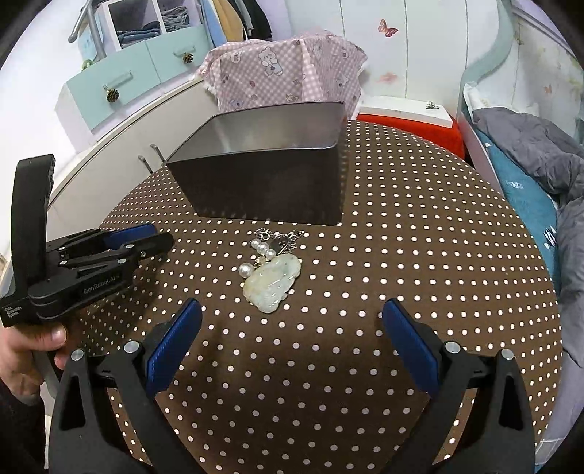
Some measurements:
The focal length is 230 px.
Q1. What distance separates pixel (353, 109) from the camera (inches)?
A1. Approximately 41.3 inches.

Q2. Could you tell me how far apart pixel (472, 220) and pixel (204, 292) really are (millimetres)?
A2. Approximately 228 millimetres.

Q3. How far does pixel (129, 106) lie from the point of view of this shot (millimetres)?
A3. Approximately 581 millimetres.

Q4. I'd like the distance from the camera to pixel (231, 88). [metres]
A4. Approximately 0.819 metres.

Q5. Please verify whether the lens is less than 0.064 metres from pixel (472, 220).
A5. No.

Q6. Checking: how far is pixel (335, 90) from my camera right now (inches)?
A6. Approximately 35.7 inches.

